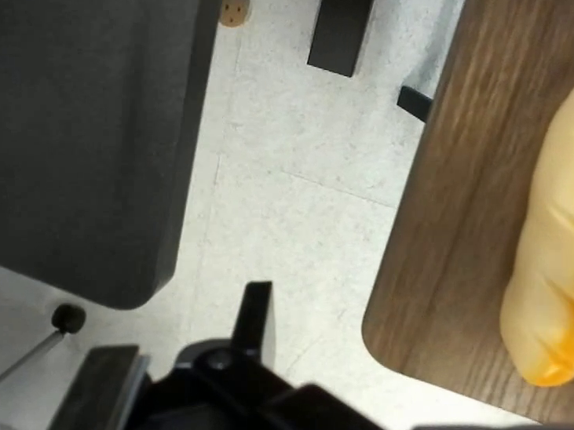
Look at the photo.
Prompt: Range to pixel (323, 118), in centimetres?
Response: 90.8 centimetres, roughly.

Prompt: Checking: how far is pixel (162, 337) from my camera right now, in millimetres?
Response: Maybe 1140 millimetres.

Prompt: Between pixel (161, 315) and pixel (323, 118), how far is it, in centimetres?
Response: Straight line: 50.5 centimetres.

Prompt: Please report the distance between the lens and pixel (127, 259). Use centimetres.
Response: The depth is 20.8 centimetres.

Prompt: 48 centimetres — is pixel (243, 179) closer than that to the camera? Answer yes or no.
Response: no

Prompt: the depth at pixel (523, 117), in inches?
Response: Its depth is about 6.7 inches.

